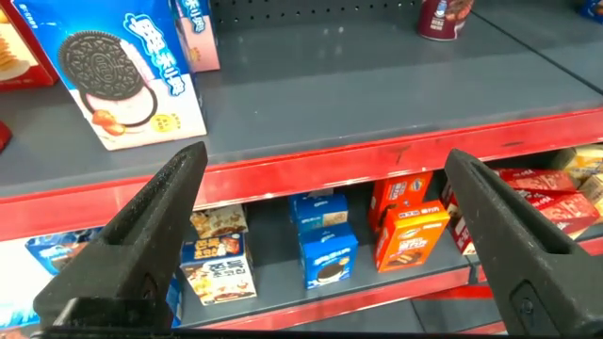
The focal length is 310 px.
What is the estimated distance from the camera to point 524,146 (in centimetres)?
33.7

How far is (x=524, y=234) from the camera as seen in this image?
81mm

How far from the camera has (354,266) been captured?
0.639m

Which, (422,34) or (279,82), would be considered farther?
(422,34)

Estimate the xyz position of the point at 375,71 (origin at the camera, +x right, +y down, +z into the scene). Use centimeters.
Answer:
(9.2, -12.5, 38.3)

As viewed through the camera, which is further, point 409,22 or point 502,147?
point 409,22

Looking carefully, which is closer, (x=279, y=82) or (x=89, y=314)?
(x=89, y=314)

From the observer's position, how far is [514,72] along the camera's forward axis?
382 mm

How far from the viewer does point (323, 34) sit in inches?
17.76

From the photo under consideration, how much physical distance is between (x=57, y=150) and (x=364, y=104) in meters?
0.300

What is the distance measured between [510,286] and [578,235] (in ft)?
2.796

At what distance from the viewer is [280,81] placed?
36.4cm

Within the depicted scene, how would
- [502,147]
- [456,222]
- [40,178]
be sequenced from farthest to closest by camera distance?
[456,222] → [502,147] → [40,178]

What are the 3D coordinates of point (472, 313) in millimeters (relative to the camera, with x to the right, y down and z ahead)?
(533, 437, 956)

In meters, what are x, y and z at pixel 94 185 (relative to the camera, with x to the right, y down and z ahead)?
(-0.177, 0.011, 0.266)

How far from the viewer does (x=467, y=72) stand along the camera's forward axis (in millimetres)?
382

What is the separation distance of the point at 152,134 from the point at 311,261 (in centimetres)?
35.1

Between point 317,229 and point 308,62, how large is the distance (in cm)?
29.8

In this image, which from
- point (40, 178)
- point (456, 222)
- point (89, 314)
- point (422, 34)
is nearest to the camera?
point (89, 314)

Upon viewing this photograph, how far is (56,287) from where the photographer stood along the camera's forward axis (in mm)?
66

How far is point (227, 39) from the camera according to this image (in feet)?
1.440

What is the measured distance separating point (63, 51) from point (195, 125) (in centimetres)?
10.6

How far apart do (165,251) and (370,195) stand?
68.7cm
